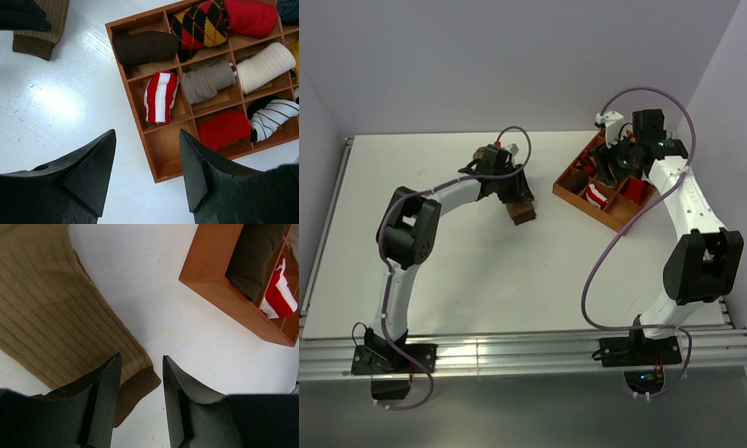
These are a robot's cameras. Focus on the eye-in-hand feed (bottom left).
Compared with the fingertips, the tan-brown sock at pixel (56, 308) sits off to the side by 58 millimetres left.
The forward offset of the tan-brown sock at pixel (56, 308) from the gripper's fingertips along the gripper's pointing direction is 13 millimetres.
